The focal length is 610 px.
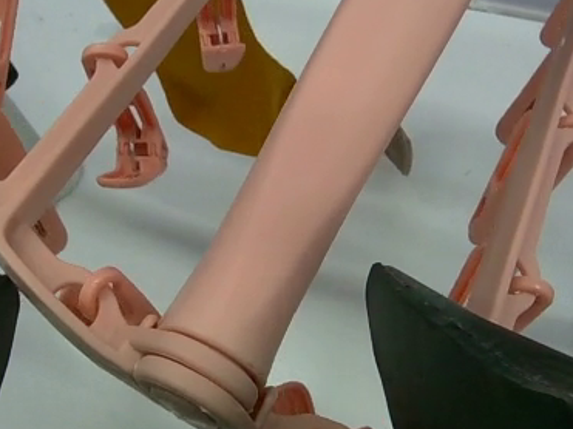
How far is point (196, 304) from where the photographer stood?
12.9cm

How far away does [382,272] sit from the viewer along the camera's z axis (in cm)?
14.5

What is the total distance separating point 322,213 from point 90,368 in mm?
434

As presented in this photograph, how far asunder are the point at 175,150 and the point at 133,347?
0.494 m

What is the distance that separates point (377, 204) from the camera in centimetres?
56.5

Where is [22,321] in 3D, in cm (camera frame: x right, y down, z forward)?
(-24.1, 9.9, 53.5)

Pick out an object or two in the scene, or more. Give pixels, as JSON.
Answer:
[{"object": "hanger", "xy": [363, 94]}]

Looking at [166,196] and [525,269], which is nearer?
[525,269]

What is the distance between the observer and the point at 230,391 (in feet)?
0.401

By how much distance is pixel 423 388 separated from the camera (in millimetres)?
116

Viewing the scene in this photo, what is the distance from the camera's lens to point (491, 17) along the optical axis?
0.650 m

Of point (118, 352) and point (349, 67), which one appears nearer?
point (118, 352)

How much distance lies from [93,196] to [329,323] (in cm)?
26.0

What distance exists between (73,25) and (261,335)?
2.167 ft

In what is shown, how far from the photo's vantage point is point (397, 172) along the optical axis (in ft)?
1.898

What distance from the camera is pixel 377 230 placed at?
1.817 ft

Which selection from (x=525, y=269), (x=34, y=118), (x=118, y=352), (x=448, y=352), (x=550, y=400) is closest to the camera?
(x=550, y=400)

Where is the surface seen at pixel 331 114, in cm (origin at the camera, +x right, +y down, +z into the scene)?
(1.0, -2.4, 14.8)
